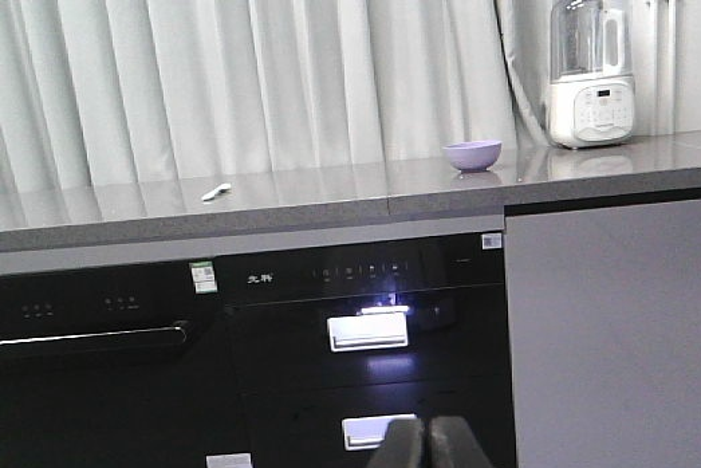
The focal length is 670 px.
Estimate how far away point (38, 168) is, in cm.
200.3
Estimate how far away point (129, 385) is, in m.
1.456
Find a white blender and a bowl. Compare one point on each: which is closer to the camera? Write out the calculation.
White blender: at (591, 93), depth ≈ 165.1 cm
Bowl: at (472, 154), depth ≈ 147.4 cm
Comparison: 147.4 < 165.1
Answer: bowl
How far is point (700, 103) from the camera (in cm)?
185.7
